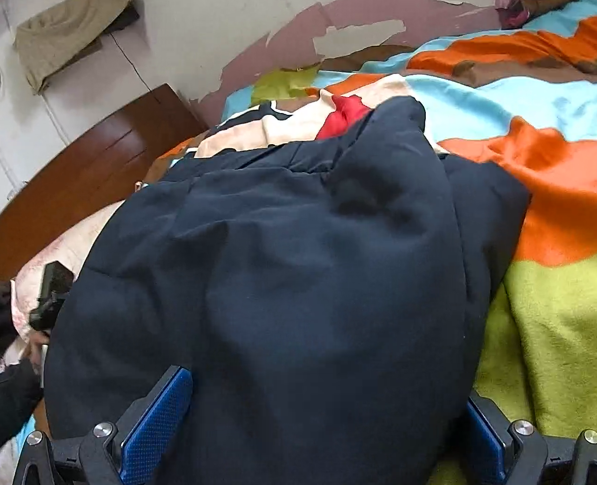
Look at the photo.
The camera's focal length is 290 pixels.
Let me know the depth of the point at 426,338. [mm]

76

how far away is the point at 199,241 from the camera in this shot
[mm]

135

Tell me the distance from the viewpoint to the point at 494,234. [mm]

98

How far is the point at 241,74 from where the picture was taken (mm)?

1227

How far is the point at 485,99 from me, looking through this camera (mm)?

241

